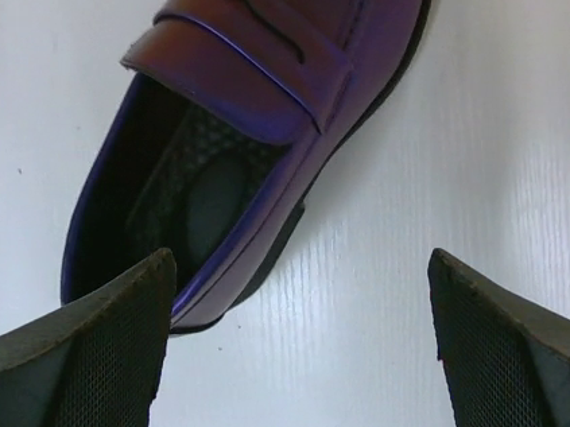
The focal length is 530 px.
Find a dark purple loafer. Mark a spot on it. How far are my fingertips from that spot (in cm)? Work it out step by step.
Where the fingertips would meet: pixel (299, 258), depth ≈ 14.9 cm
Dark purple loafer: pixel (286, 35), depth ≈ 20.8 cm
Forward = object depth - fingertip depth = 20.8 - 14.9 = 5.9 cm
Right of the fingertips ≈ -0.6 cm
Down from the fingertips ≈ -7.9 cm
Total distance = √(forward² + right² + down²) = √(5.9² + (-0.6)² + (-7.9)²) = 9.9 cm
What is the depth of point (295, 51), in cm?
21.1
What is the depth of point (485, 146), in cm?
25.9
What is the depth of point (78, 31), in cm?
32.2
